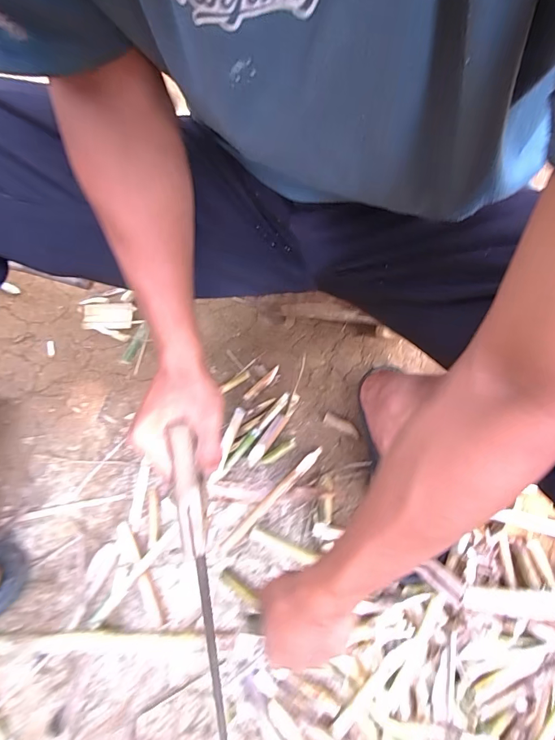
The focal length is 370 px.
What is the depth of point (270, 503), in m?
0.50
